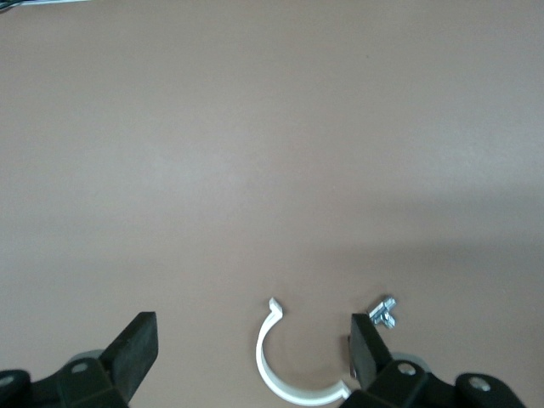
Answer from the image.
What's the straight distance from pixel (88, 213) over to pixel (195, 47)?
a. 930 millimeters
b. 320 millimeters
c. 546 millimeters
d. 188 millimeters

b.

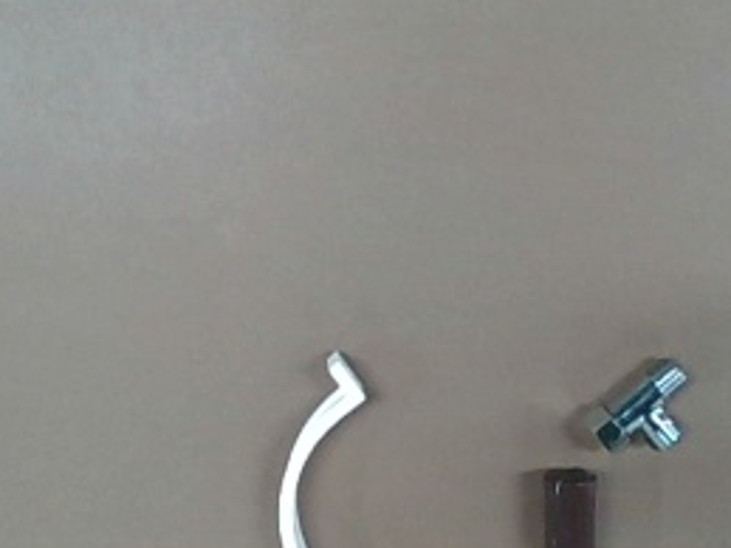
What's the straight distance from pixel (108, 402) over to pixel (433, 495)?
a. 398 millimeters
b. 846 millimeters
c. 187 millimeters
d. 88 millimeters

c.

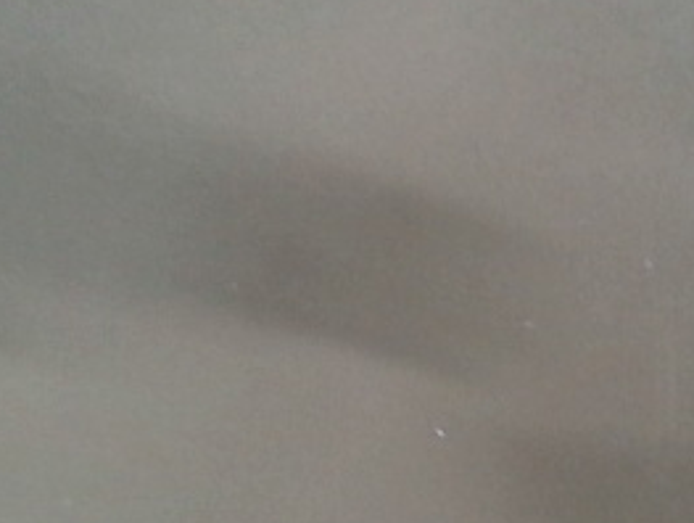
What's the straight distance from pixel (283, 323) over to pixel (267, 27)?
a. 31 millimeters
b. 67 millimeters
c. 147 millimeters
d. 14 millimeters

b.

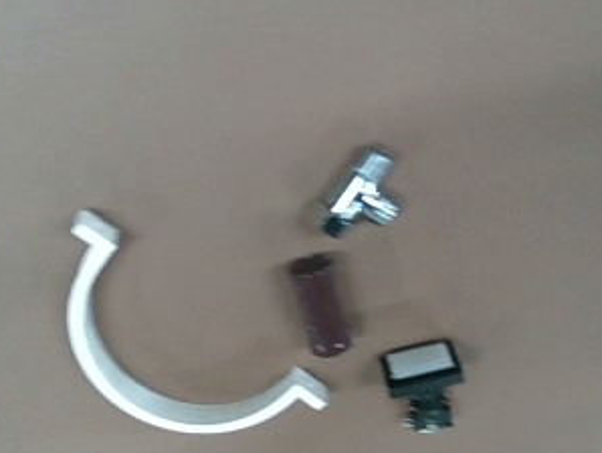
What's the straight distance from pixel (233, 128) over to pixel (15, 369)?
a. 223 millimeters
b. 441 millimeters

a.

